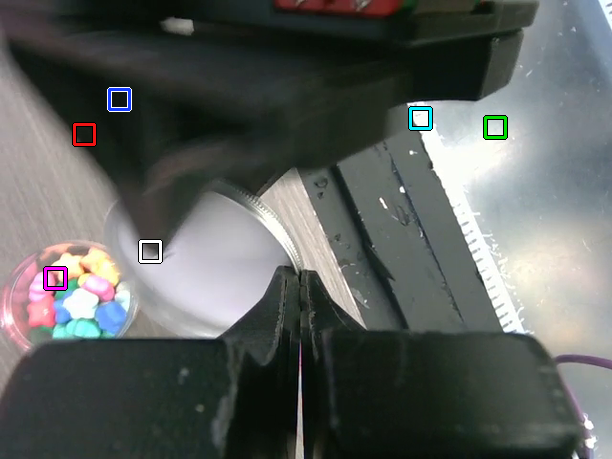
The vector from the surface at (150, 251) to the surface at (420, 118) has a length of 36.5 centimeters.
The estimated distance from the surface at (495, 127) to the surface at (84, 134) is 45.7 centimeters.
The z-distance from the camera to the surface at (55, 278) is 29.2 centimeters.
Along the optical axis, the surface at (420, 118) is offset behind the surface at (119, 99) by 33.0 centimeters.
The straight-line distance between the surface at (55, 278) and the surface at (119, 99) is 26.5 centimeters.
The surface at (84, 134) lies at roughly 10.3 centimeters from the camera.
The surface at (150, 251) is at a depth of 13.1 centimeters.
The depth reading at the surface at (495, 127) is 44.5 centimeters.
